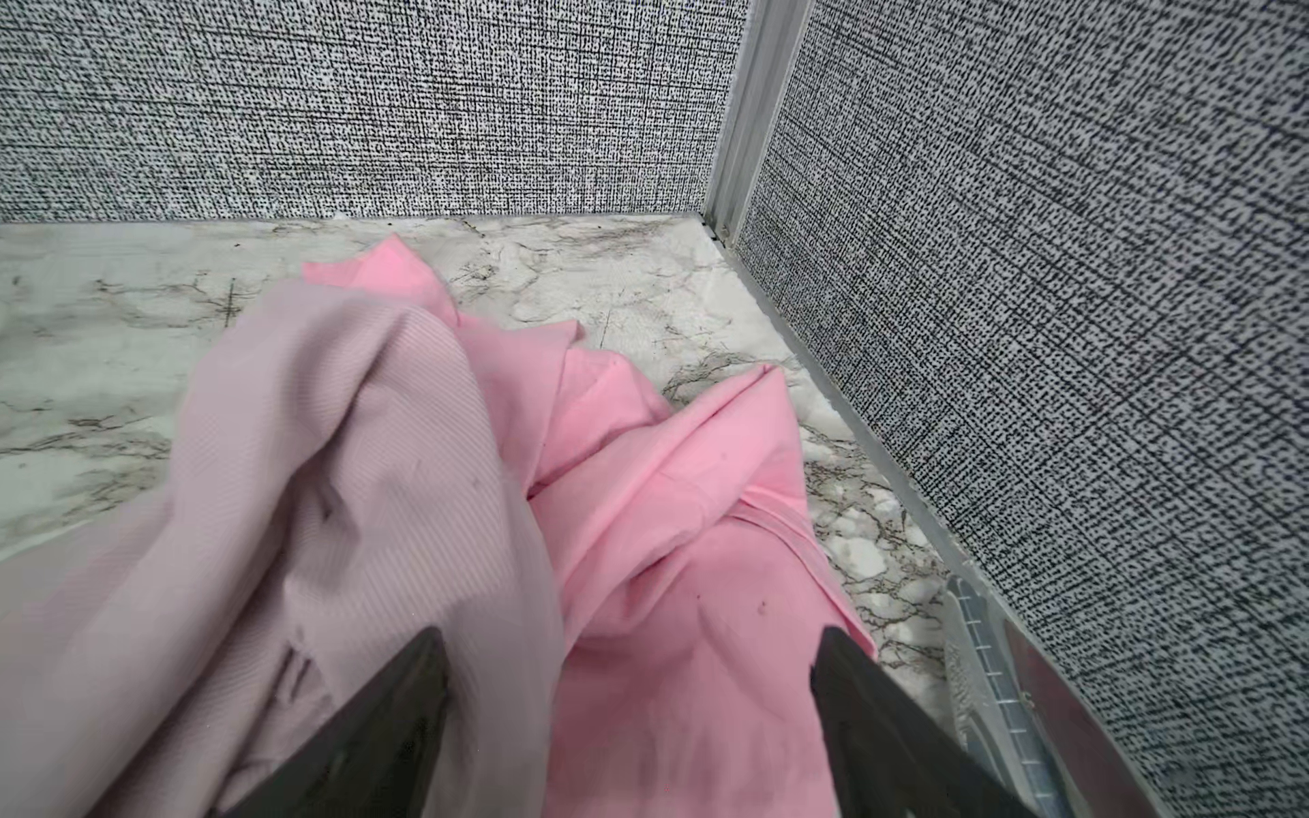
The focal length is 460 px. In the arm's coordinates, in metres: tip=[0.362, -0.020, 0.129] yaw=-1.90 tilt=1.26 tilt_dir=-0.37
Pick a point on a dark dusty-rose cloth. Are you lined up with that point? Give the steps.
Dark dusty-rose cloth: pixel (688, 606)
Where the gripper would land if lowered straight down: (597, 747)
Offset right in the image ≈ 0.034 m
Offset up in the image ≈ 0.041 m
Image right, in the arm's axes = (cos(yaw), sin(yaw)) = (cos(-1.90), sin(-1.90)) = (-0.323, -0.946)
Image up, in the arm's axes = (-sin(yaw), cos(yaw)) = (0.946, -0.323)
Move = offset right × image right + offset up × image up = 0.034 × (-0.323, -0.946) + 0.041 × (0.946, -0.323) = (0.028, -0.045) m
New position = tip + move = (0.362, -0.020) + (0.028, -0.045) = (0.390, -0.065) m
Distance to move = √(0.028² + (-0.045)²) = 0.053 m
Lined up (within 0.02 m)? 0.053 ≥ 0.02, so no
